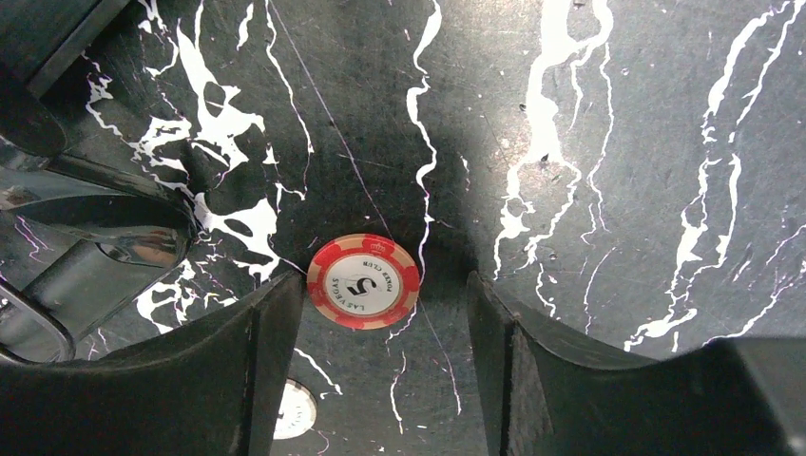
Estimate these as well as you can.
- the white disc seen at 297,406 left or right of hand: left
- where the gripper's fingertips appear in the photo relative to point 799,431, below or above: above
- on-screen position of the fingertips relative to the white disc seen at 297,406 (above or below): above
